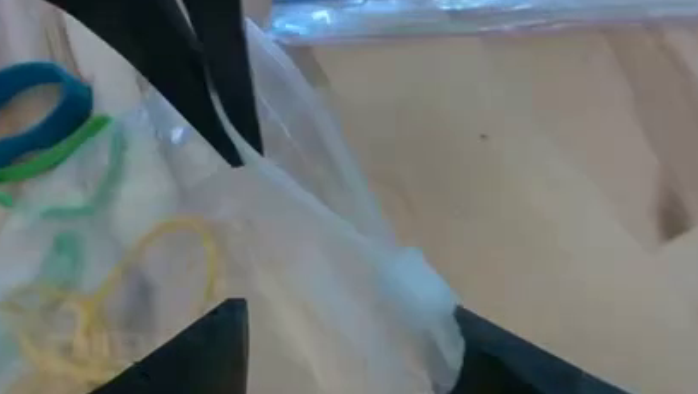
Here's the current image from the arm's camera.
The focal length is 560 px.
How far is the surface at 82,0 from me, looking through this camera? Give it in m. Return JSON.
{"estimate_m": 0.118}
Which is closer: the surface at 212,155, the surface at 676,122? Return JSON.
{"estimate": "surface at 676,122"}
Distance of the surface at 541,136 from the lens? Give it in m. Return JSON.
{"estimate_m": 0.165}
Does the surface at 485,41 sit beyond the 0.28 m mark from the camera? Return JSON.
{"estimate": false}
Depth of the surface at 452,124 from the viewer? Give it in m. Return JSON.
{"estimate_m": 0.176}
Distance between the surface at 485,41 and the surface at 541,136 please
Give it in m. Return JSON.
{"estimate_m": 0.038}
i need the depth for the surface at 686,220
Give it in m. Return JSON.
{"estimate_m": 0.145}
